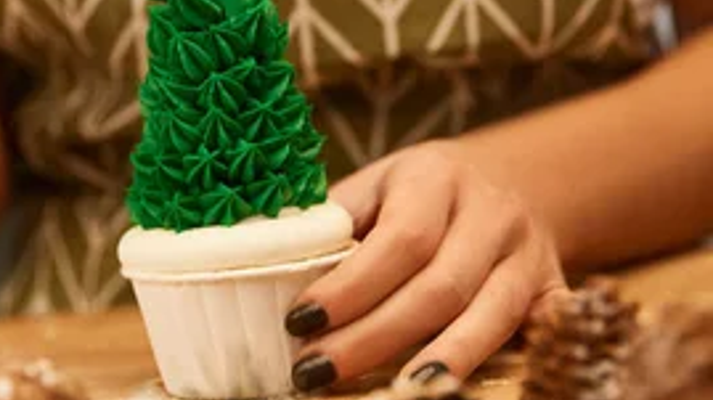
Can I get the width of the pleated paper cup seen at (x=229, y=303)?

7.0 cm

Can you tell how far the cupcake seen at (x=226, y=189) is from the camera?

82.2 cm

